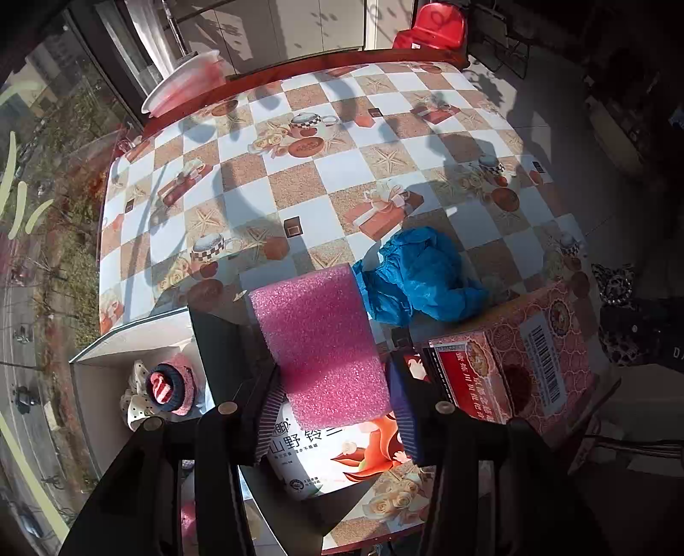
1. I'd like to know which is nearer the camera: the worktop at (342, 170) or the pink foam at (320, 337).
the pink foam
2. I'd like to know which is nearer the camera: the spot at pixel (124, 169) or the spot at pixel (243, 306).
the spot at pixel (243, 306)
3. I'd like to know which is nearer the camera: the spot at pixel (417, 437) or the spot at pixel (340, 228).
the spot at pixel (417, 437)
4. I'd like to know which is nearer the camera: the spot at pixel (293, 330) or the spot at pixel (445, 341).
the spot at pixel (293, 330)
5. Between the pink foam at (320, 337) and the worktop at (342, 170), how far is it? Report lengths in meters. A rough figure will do.
roughly 0.28 m
